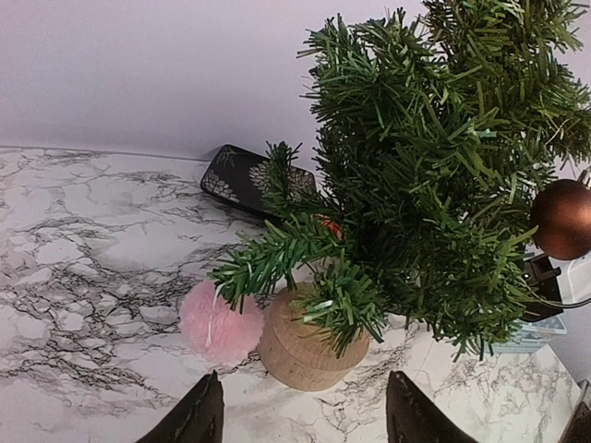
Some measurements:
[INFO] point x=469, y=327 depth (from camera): 4.9 inches.
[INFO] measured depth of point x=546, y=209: 5.6 inches.
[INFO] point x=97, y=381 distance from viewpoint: 8.0 inches.
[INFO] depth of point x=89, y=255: 11.8 inches.
